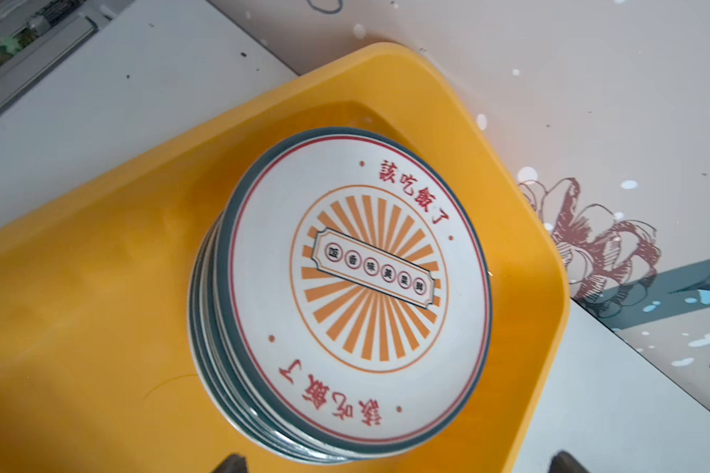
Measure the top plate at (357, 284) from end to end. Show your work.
Actual span ≈ 17.6 cm
Edge pixels: (293, 137), (414, 445)
Span in pixels = √((414 − 293)² + (445 − 137)²) = 331 px
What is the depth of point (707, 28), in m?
0.211
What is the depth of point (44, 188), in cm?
19.0
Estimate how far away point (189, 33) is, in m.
0.254
